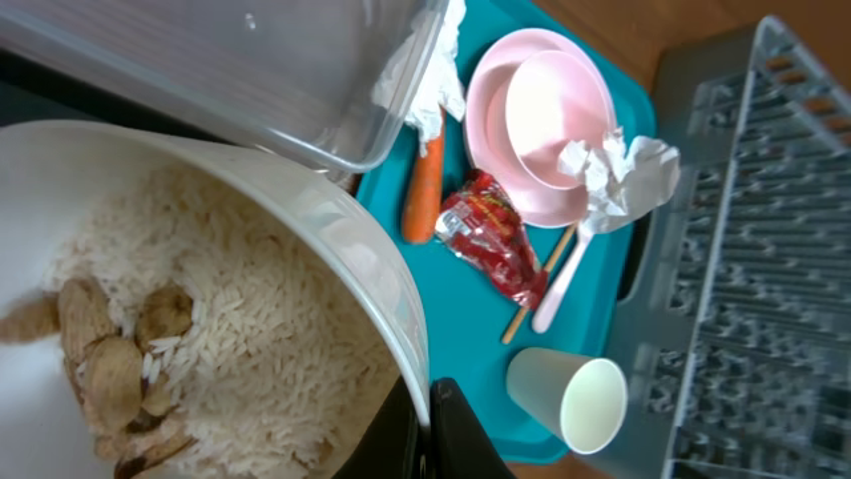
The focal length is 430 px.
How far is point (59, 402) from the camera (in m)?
0.11
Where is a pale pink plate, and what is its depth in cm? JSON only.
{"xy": [551, 208], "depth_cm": 42.6}
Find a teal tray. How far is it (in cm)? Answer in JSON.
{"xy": [468, 312], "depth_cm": 39.3}
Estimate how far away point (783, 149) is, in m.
0.54
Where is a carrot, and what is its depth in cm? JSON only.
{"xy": [420, 212], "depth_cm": 34.0}
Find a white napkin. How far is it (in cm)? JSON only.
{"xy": [630, 178], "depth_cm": 37.6}
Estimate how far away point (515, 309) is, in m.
0.42
